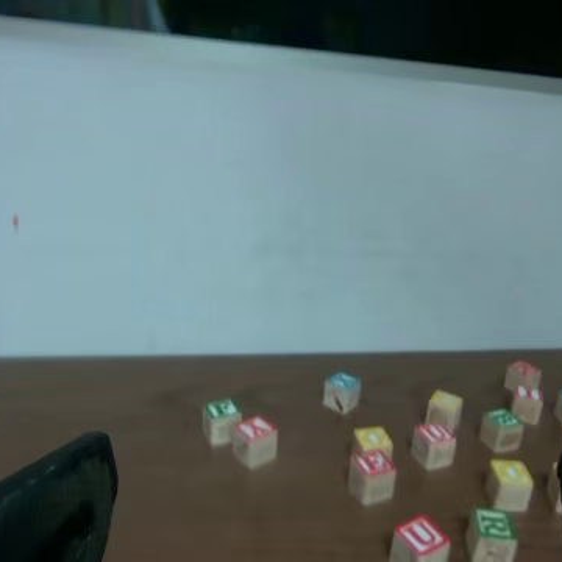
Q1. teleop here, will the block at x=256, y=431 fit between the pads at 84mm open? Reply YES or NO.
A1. YES

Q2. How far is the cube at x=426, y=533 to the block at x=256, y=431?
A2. Straight line: 174mm.

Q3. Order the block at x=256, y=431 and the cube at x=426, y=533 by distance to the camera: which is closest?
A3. The cube is nearer.

